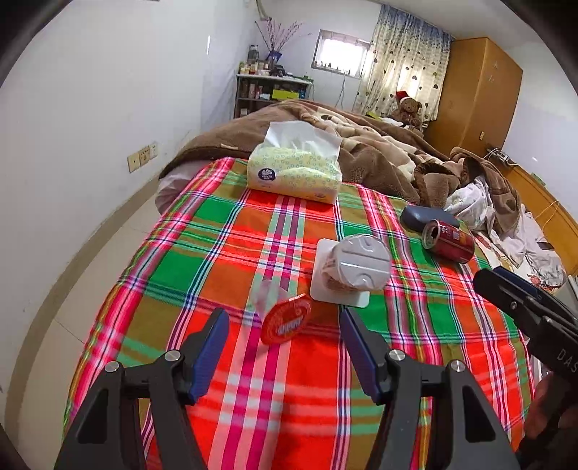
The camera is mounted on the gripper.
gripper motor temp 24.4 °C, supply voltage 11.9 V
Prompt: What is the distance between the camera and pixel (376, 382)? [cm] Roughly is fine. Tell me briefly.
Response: Looking through the camera, pixel (376, 382) is about 7 centimetres away.

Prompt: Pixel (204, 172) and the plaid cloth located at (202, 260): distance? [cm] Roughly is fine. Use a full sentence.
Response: The direct distance between pixel (204, 172) and the plaid cloth located at (202, 260) works out to 20 centimetres.

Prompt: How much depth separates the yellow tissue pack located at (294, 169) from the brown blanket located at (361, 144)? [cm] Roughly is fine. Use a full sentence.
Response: In this image, the brown blanket located at (361, 144) is behind the yellow tissue pack located at (294, 169) by roughly 25 centimetres.

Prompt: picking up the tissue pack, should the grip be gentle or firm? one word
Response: Gentle

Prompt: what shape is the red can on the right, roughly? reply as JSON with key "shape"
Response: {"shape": "cylinder"}

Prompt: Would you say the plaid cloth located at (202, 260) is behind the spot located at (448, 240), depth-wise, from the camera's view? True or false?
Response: false

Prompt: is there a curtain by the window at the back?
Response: Yes, there is.

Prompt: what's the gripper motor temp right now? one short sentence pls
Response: The gripper motor is at 24.4 °C.

